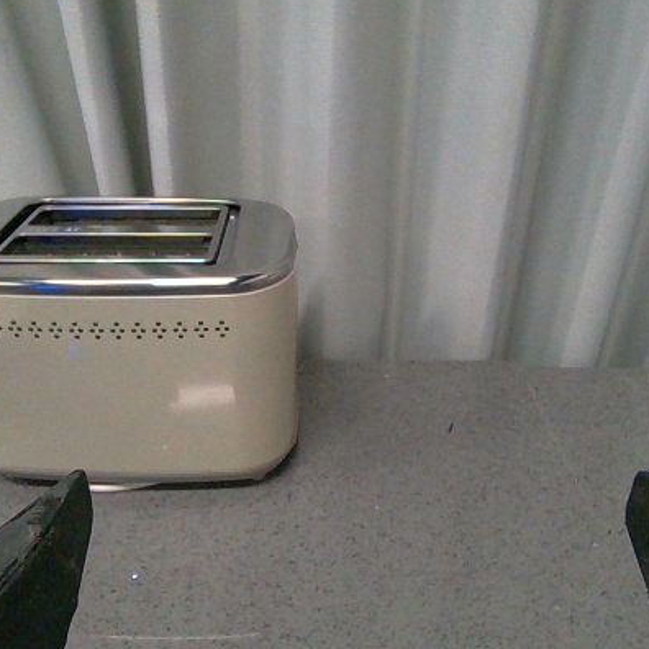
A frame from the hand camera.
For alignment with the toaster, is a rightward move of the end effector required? No
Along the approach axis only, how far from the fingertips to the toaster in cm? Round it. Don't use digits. Twenty-nine centimetres
